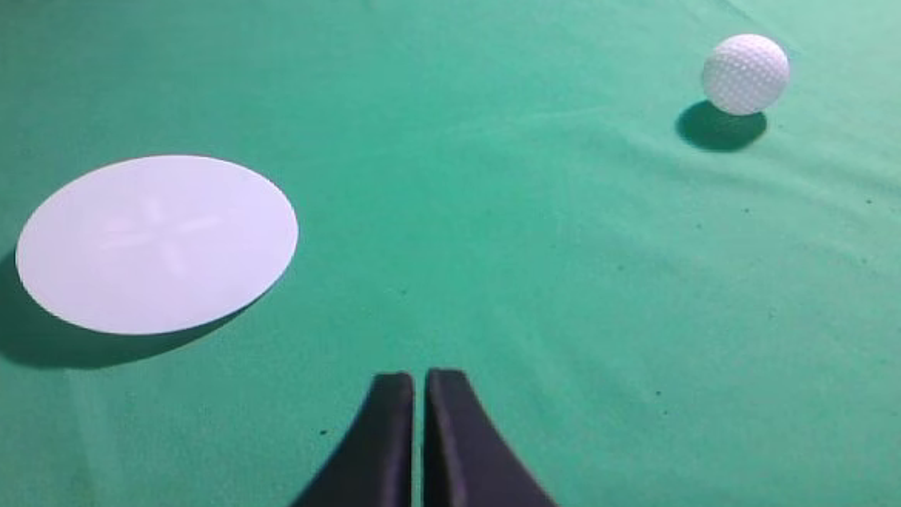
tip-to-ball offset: right 16 cm, up 1 cm, forward 27 cm
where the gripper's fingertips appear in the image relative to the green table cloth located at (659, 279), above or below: below
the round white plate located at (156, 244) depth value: 34 cm
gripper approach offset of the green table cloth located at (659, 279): 18 cm
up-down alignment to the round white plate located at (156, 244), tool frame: down 5 cm
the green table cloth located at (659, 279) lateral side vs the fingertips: right
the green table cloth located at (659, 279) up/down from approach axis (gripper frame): down 6 cm
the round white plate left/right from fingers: left 11 cm
